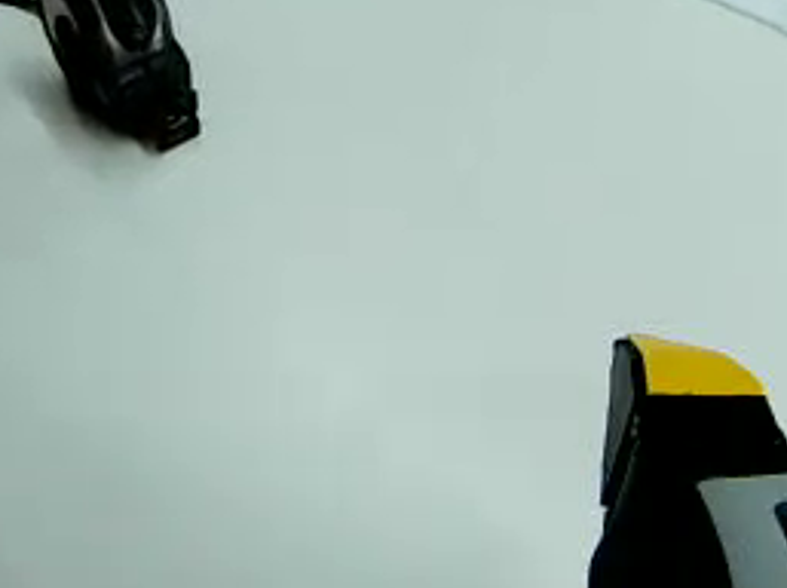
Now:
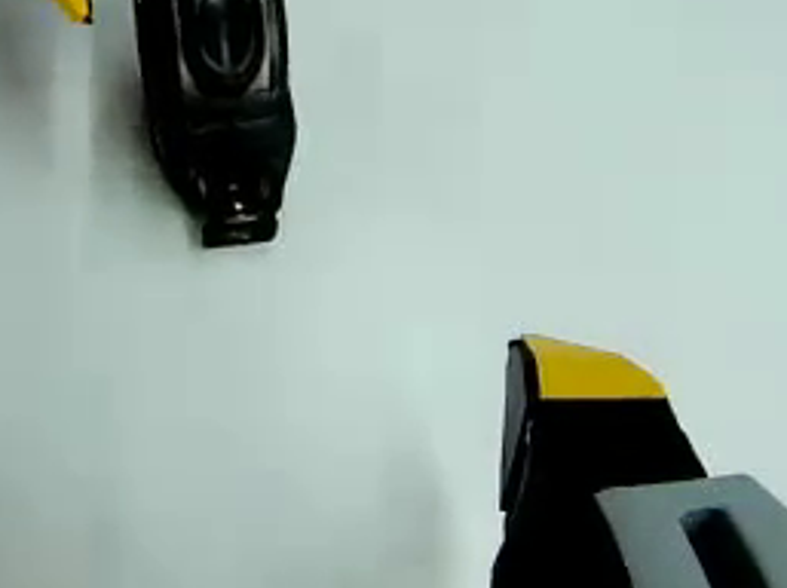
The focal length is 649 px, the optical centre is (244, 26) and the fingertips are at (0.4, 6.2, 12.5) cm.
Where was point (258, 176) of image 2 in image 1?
[175, 97]
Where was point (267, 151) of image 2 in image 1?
[174, 82]
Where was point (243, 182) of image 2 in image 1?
[166, 105]
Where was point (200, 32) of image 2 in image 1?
[117, 8]
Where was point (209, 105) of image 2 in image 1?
[130, 59]
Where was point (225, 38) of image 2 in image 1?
[135, 7]
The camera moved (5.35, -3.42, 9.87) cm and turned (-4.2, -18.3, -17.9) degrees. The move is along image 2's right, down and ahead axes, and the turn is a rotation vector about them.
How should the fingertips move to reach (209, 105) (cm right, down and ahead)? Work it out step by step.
Same point in image 1: (130, 59)
Lens distortion: small
Corrected for the turn = (130, 59) rotated by (4.2, 18.3, 17.9) degrees = (339, 8)
Disparity in x = 339 − 209 = 130 px
Pixels from centre = 339 − 244 = 95 px
Depth = (focal length × move right − pixels from centre × move ahead) / disparity = (649 × 5.35 − 95 × 9.87) / 130 = (3472.15 − 937.65) / 130 = 2534.5 / 130 = 19.5 cm
Right of the camera = (x − centre x) × depth / focal length = (209 − 244) × 19.5 / 649 = -1.1 cm
Down from the camera = (y − centre y) × depth / focal length = (105 − 26) × 19.5 / 649 = 2.4 cm
From the fingertips = (right, down, depth) − fingertips = (-1.1, 2.4, 19.5) − (0.4, 6.2, 12.5) = (-1.5, -3.8, 7.0) cm
Would closing now pinch that exact spot? no
